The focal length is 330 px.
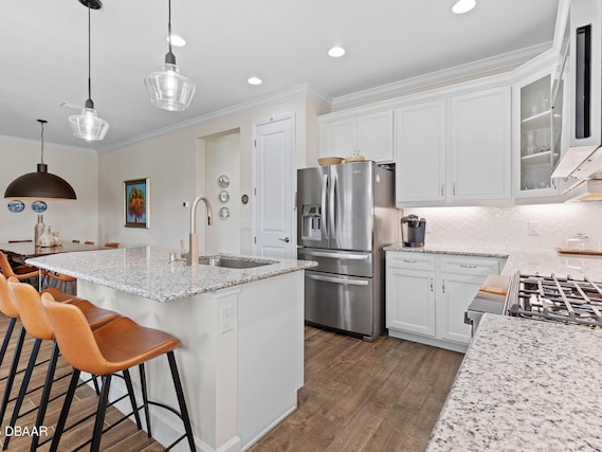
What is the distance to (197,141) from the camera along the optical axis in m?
4.96

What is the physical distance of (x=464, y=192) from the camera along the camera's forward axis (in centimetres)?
304

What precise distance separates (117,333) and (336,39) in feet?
8.88

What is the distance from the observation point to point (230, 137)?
5.76 meters

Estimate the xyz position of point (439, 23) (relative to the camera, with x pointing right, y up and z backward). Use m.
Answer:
(1.08, 1.58, -2.54)

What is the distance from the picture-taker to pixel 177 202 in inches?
210

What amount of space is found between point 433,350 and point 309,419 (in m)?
1.54

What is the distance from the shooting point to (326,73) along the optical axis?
3.40 m

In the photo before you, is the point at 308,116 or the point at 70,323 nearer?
the point at 70,323

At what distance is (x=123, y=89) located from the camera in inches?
150

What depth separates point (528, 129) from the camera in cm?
270

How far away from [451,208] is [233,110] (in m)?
3.02

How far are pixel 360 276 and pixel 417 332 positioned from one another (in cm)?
74

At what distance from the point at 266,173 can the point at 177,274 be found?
2.60 metres

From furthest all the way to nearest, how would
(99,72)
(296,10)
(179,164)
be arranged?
(179,164)
(99,72)
(296,10)

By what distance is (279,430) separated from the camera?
1.85m

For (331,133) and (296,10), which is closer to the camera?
(296,10)

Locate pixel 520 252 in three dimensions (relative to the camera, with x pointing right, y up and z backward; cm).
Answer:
(190, -23, -282)

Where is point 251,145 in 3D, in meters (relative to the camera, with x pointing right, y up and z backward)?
(-0.65, 1.05, -4.25)

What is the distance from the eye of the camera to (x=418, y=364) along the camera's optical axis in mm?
2691

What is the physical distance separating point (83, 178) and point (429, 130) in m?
6.92

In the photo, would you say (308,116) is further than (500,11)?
Yes

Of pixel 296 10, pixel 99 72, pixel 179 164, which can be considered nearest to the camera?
pixel 296 10
